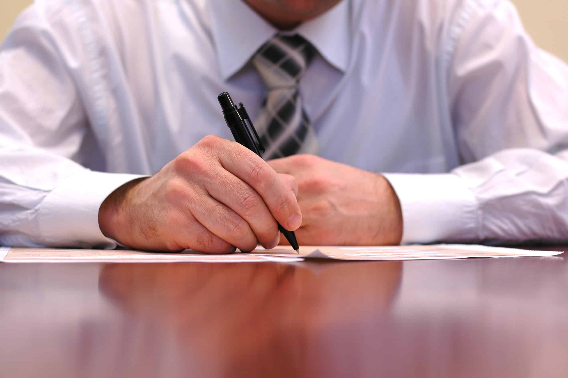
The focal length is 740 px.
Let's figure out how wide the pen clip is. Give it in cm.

0.5

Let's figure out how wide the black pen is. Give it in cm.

1.3

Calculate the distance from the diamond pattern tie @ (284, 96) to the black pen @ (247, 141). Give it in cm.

25.9

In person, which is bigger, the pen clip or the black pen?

black pen

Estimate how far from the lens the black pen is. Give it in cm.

55.7

